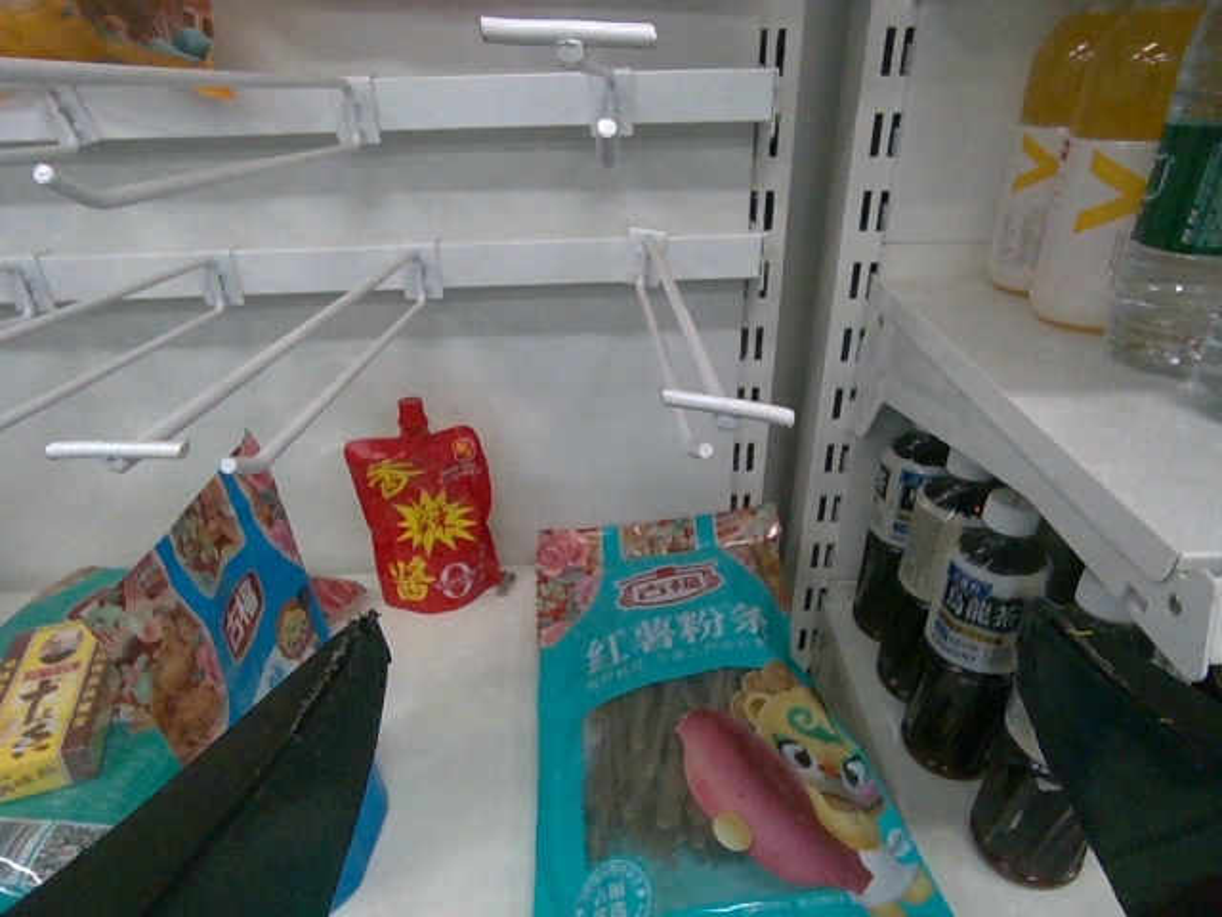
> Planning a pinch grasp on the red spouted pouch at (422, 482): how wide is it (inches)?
around 3.7 in
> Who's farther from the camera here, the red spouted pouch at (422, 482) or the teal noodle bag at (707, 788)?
the red spouted pouch
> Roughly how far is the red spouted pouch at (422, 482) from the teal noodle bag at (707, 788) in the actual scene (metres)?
around 0.293 m
